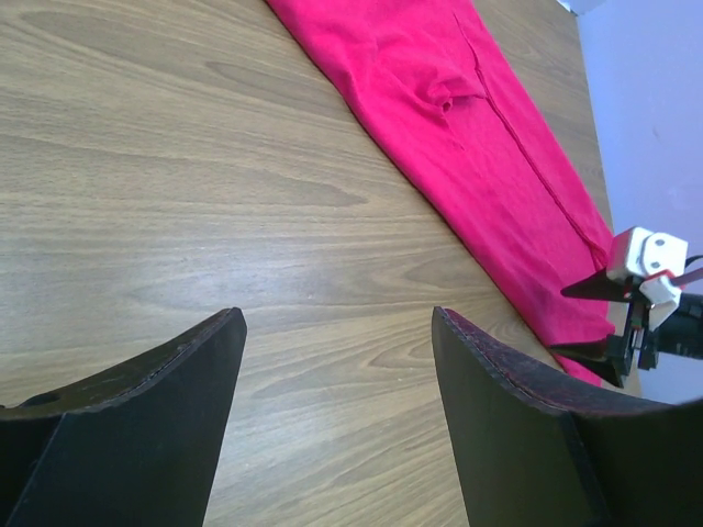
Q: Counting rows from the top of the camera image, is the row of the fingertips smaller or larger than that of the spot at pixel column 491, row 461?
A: smaller
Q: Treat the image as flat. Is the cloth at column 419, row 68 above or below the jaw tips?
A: above
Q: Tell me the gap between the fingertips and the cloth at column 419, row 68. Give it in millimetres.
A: approximately 320 millimetres
